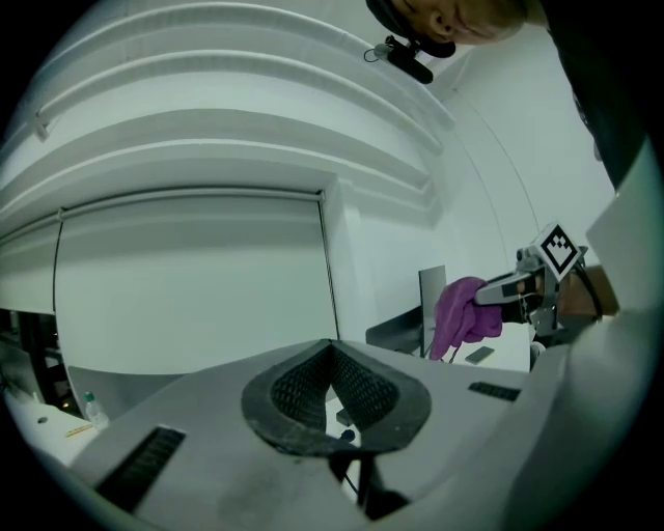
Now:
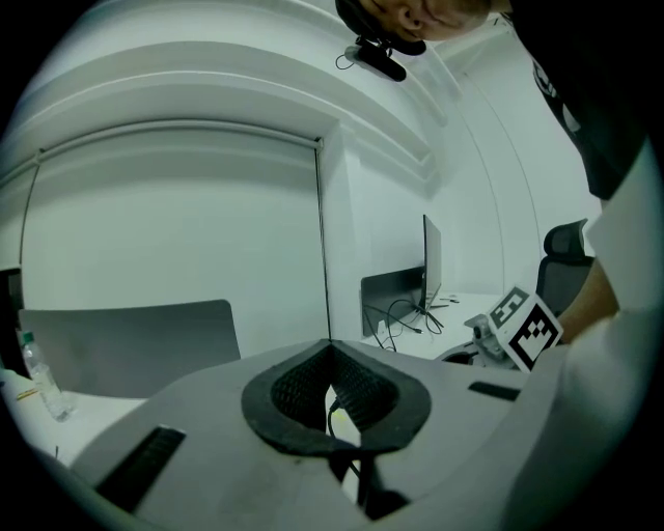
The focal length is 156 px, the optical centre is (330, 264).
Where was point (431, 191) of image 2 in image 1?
[433, 219]
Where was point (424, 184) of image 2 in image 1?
[426, 213]
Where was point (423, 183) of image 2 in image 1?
[425, 212]
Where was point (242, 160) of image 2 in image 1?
[254, 224]
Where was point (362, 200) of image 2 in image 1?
[363, 253]
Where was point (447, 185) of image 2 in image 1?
[448, 212]
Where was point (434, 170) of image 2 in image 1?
[434, 198]
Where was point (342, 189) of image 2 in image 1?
[345, 244]
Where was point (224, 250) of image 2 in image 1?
[247, 306]
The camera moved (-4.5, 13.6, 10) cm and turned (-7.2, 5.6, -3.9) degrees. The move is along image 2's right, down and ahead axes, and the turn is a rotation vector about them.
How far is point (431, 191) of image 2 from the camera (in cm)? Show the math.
Match in image 1: (433, 219)
Lens distortion: too large to triangulate
Estimated depth ≈ 112.0 cm
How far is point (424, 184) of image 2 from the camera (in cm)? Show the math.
Match in image 1: (426, 213)
Lens distortion: too large to triangulate
Estimated depth ≈ 111.9 cm
